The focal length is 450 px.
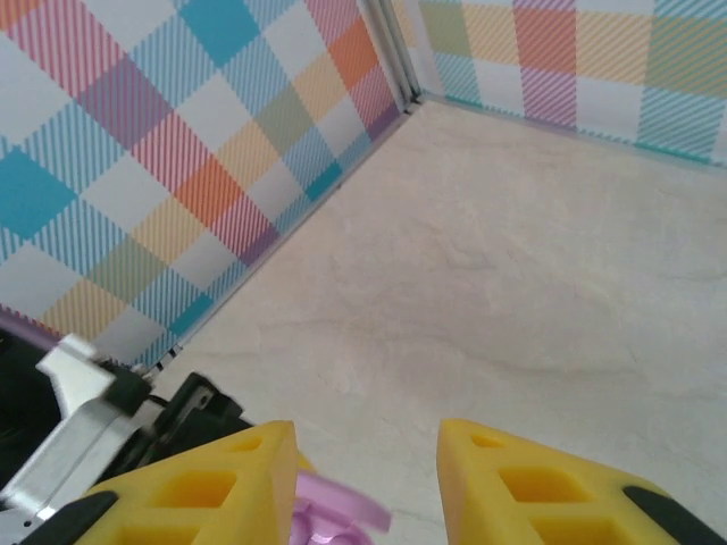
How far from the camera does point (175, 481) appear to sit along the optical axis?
6.9 centimetres

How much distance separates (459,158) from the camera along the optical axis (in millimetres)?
709

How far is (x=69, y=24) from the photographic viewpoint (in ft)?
1.68

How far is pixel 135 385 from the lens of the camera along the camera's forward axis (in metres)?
0.18

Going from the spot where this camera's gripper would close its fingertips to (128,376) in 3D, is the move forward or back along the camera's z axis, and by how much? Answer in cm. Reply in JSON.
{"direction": "forward", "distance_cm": 9.1}

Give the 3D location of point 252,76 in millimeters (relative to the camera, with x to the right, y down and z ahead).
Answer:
(-161, -302, 679)

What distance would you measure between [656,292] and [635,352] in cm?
7.6

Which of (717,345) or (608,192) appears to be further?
(608,192)

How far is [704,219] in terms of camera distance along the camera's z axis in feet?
1.65

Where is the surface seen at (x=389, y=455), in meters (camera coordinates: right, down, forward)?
(0.034, 0.203, 0.497)

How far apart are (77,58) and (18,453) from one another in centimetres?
49.7

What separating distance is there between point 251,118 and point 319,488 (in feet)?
2.12

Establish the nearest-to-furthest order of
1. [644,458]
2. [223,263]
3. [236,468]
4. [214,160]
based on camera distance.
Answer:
1. [236,468]
2. [644,458]
3. [214,160]
4. [223,263]

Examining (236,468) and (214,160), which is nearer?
(236,468)

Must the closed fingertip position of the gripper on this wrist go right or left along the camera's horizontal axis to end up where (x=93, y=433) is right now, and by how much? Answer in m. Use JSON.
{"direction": "left", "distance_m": 0.099}

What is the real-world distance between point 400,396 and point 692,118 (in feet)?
1.58

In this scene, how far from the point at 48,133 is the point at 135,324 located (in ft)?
1.04

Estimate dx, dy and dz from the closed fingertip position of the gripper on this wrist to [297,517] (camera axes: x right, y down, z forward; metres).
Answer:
(-0.028, 0.071, 0.101)

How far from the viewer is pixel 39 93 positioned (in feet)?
1.71

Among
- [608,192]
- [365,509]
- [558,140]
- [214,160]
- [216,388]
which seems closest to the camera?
[365,509]

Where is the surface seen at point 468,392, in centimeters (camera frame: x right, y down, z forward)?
(12.4, 13.3, 50.1)

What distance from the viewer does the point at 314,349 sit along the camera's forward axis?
0.62 m

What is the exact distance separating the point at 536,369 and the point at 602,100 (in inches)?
15.02

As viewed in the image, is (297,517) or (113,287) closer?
(297,517)

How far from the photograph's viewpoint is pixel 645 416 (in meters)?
0.42

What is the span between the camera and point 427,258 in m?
0.62

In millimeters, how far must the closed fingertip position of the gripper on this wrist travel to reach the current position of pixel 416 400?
447
